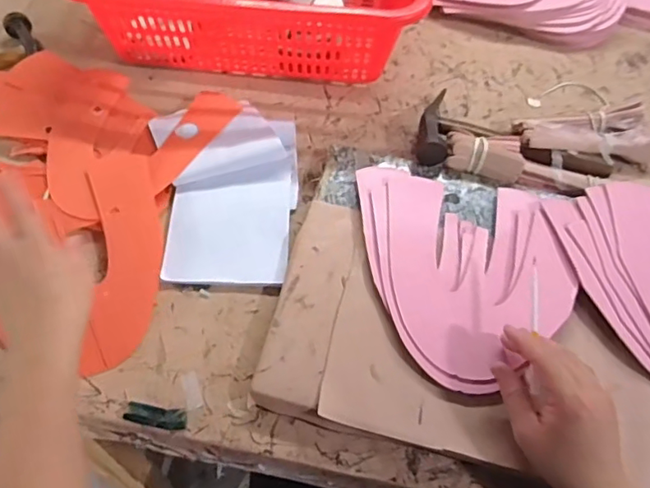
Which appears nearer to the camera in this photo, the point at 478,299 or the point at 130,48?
the point at 478,299

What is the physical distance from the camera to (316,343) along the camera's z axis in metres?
0.49

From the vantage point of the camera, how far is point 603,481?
0.40 meters

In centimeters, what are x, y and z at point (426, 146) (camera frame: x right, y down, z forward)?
(10.9, -10.8, 59.7)

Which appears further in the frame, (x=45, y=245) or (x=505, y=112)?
(x=505, y=112)

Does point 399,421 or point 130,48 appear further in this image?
point 130,48

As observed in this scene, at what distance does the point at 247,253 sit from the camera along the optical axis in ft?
1.82

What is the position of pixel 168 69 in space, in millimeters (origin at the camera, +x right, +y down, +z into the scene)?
(-207, -228, 687)

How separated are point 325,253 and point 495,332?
0.563ft

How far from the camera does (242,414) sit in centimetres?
46.9

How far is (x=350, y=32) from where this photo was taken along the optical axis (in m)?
0.60

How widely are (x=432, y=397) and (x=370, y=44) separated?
1.279 feet

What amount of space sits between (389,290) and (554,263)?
16.4cm

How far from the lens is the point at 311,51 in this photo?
2.077 feet

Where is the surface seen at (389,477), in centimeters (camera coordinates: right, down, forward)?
(5.1, 19.1, 45.3)

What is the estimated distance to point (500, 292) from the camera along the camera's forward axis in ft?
1.68

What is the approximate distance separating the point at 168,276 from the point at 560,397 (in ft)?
1.17

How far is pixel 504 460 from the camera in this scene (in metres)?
0.44

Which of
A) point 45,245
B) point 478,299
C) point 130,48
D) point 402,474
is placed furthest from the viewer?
point 130,48

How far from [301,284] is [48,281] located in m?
0.22

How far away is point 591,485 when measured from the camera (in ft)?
1.31

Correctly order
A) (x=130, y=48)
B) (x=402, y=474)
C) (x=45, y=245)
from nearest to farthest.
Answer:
(x=45, y=245) → (x=402, y=474) → (x=130, y=48)

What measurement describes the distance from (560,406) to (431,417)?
10.2 centimetres
